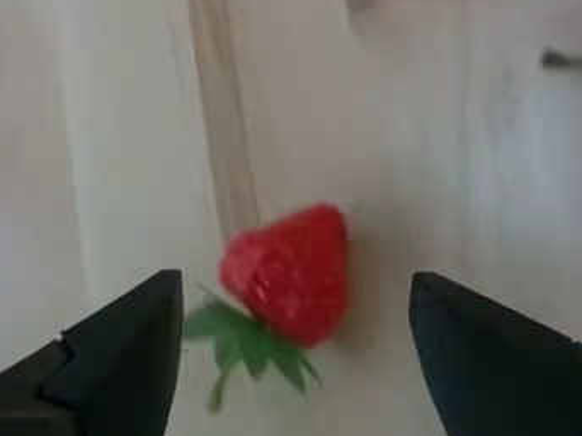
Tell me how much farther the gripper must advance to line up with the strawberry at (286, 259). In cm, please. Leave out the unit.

1.3

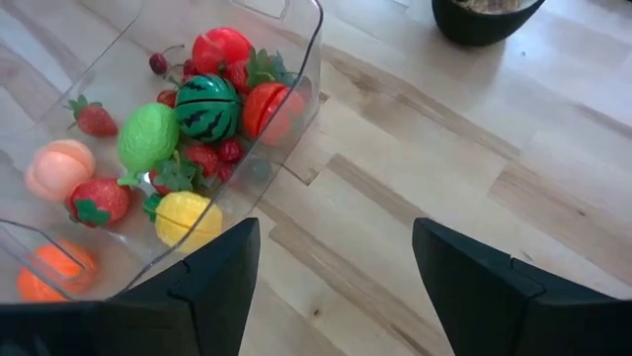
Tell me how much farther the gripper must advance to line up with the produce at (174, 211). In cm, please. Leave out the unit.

13.2

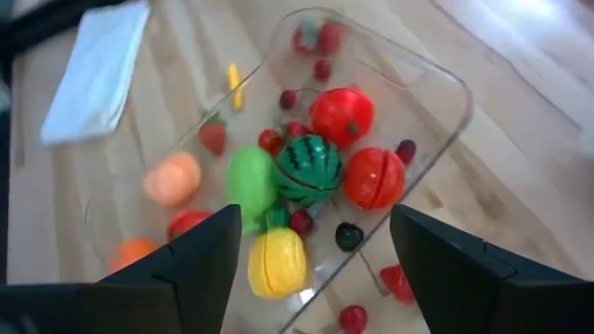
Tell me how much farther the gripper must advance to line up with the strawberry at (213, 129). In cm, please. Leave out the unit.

22.5

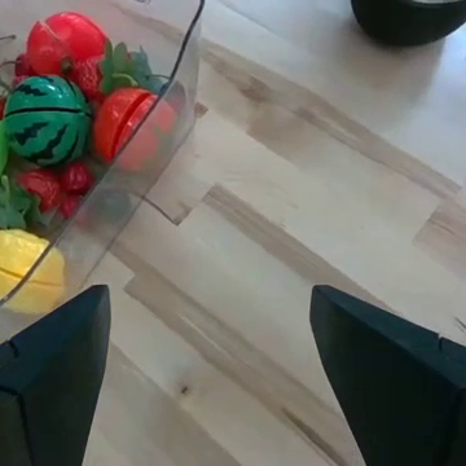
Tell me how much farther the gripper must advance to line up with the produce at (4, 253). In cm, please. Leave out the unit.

13.5

